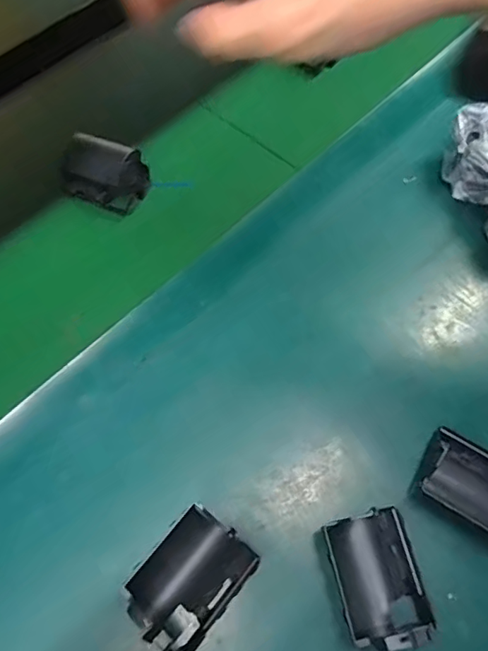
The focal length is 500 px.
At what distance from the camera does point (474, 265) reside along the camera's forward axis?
16.27 inches

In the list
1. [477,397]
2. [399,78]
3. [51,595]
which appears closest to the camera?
[51,595]

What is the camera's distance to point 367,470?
1.117 feet

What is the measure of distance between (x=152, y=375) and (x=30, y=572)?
0.147 metres

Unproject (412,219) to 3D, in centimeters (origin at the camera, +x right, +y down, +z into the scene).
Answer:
(14.2, -8.9, 42.9)

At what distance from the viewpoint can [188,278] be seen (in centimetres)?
39.3

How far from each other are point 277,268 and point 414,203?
0.439 feet

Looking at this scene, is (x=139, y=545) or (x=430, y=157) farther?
(x=430, y=157)

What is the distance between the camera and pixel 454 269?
416 mm

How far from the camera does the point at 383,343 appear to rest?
387 millimetres

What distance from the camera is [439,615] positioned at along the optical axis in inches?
11.90

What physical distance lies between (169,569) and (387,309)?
0.247 meters

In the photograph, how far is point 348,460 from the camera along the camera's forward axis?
1.124 ft

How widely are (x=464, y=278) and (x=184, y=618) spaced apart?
1.049 feet

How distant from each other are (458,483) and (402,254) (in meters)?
0.186

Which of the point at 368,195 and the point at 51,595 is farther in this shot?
the point at 368,195

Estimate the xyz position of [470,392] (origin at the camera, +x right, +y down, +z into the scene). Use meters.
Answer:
(0.166, 0.049, 0.372)

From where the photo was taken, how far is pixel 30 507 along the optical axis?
330mm

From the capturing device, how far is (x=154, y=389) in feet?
1.207

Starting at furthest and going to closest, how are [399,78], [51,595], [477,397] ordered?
[399,78], [477,397], [51,595]

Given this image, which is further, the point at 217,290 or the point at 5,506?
the point at 217,290

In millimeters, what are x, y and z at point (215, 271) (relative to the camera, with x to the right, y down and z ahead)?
(-22, -43, 398)

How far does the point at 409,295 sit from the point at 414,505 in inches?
6.44
